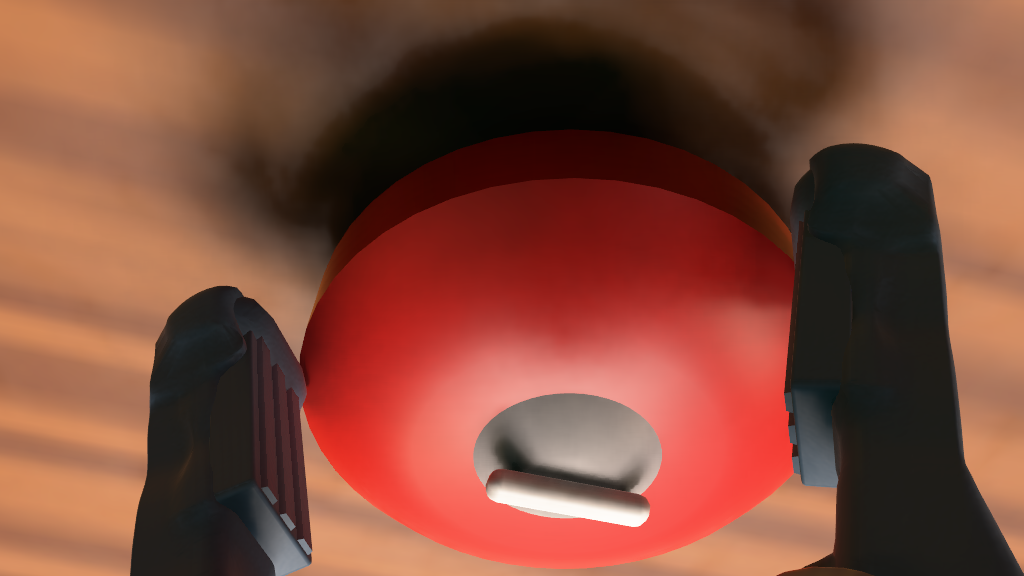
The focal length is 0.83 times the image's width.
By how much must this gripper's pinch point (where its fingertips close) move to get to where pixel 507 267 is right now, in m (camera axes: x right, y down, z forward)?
(-0.003, -0.001, -0.013)

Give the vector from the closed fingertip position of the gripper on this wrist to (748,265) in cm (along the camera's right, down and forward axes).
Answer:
(2.9, -0.2, -0.9)

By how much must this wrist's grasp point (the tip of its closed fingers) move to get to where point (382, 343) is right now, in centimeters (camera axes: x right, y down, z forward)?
(-2.0, 0.9, -0.4)

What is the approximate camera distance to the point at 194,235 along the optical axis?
0.466 feet

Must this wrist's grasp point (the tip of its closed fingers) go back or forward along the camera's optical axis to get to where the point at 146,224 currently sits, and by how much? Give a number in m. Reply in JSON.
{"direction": "forward", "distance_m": 0.018}

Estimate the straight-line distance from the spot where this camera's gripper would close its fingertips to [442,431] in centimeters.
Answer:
2.5

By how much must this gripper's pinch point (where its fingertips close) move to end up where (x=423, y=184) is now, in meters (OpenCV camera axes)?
(-0.015, -0.013, -0.004)

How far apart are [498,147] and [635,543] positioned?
2.71 inches

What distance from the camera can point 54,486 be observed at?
184mm

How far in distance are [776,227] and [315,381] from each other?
2.82 inches

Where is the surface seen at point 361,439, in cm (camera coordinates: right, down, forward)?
(-2.3, 2.3, 13.0)

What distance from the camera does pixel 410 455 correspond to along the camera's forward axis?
0.127m

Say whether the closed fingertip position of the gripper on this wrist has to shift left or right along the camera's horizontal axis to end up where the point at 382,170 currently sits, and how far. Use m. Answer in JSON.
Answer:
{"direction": "left", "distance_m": 0.023}

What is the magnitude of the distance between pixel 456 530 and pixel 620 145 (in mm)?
68

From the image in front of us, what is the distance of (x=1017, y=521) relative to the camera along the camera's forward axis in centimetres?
18.4

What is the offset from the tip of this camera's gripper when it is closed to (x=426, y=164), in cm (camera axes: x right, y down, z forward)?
(-1.5, -1.7, 0.0)

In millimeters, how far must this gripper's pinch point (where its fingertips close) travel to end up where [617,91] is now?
30

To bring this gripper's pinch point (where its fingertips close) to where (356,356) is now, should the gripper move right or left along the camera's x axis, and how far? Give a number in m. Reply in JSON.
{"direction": "left", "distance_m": 0.024}

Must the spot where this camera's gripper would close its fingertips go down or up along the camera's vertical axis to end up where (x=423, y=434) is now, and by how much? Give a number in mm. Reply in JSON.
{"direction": "down", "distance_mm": 23}

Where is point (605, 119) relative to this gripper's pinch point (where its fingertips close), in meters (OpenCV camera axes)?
(0.012, -0.024, 0.004)
